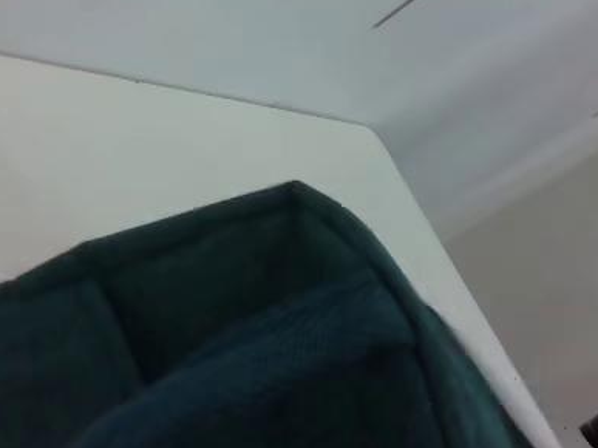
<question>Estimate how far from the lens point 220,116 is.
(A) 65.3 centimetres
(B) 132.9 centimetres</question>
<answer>A</answer>
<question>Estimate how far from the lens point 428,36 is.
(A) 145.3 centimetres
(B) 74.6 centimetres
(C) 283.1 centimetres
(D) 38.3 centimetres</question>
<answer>B</answer>
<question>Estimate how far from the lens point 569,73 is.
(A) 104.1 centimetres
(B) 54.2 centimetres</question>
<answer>A</answer>
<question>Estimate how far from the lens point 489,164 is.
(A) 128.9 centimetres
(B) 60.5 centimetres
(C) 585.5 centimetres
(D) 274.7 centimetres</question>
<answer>A</answer>
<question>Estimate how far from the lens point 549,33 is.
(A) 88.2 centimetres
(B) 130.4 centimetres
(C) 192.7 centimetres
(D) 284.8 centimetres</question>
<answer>A</answer>
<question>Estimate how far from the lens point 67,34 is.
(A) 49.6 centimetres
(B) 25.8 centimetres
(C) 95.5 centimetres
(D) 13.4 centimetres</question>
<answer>A</answer>
